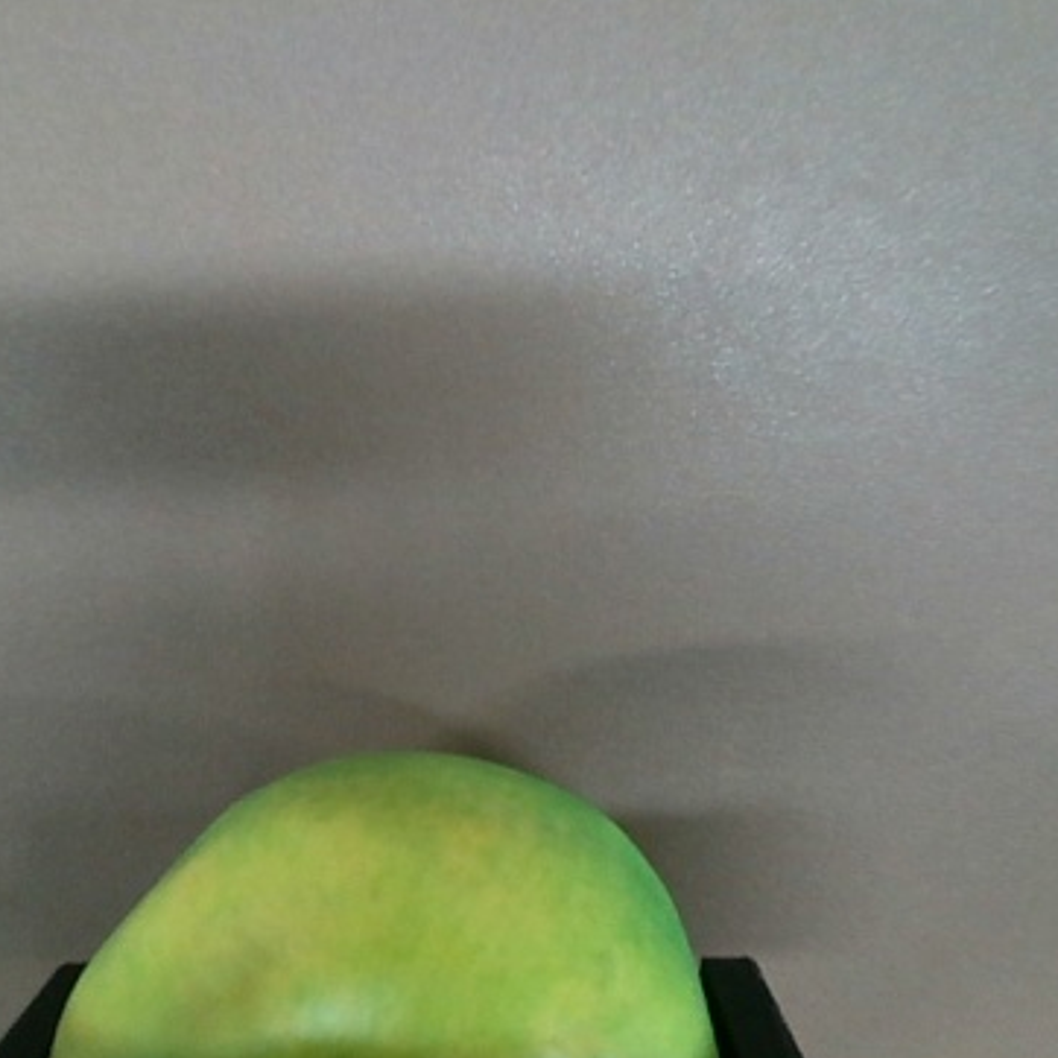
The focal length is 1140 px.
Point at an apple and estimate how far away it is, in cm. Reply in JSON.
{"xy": [396, 1036], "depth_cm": 11.2}
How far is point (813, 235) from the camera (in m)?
0.173
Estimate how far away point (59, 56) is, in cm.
16.9
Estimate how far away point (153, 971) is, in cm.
11.9
